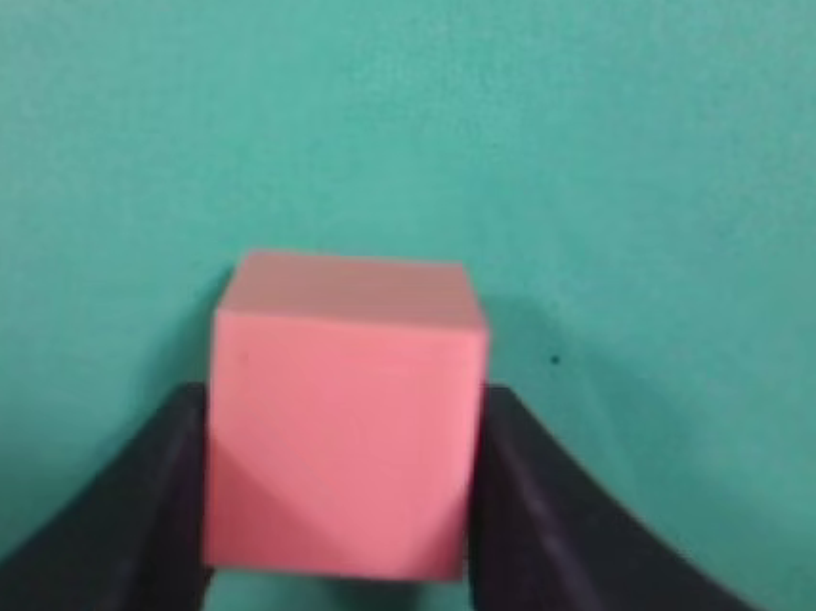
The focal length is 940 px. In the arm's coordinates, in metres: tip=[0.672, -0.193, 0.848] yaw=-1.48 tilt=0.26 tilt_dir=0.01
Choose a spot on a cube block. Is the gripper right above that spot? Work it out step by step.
Cube block: at (346, 377)
Where the gripper would land: (335, 387)
Error right in the image ≈ 0.001 m
Error up in the image ≈ 0.007 m
Image right, in the arm's axes = (cos(yaw), sin(yaw)) = (cos(-1.48), sin(-1.48)) = (0.091, -0.996)
Image up, in the arm's axes = (-sin(yaw), cos(yaw)) = (0.996, 0.091)
Move = error right × image right + error up × image up = 0.001 × (0.091, -0.996) + 0.007 × (0.996, 0.091) = (0.007, 0.000) m
Target = tip + move = (0.672, -0.193) + (0.007, 0.000) = (0.679, -0.193) m
Length of the move = √(0.007² + 0.000²) = 0.007 m
Lined up (within 0.02 m)? 0.007 < 0.02, so yes
